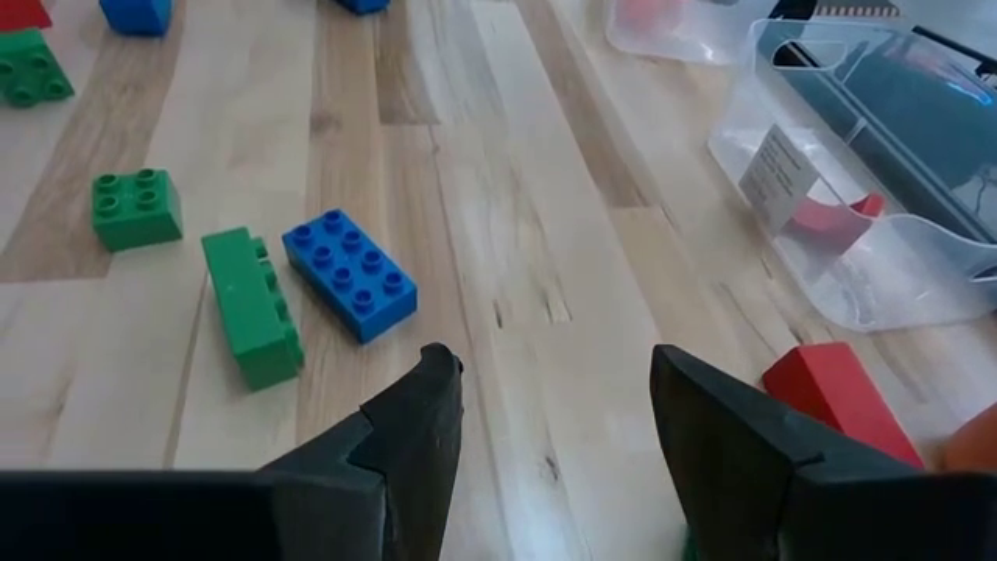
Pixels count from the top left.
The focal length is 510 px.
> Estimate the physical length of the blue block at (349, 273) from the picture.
about 2.7 inches
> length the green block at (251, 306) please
about 2.8 inches
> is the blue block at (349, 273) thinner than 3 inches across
yes
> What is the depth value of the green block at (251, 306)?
about 8.0 inches
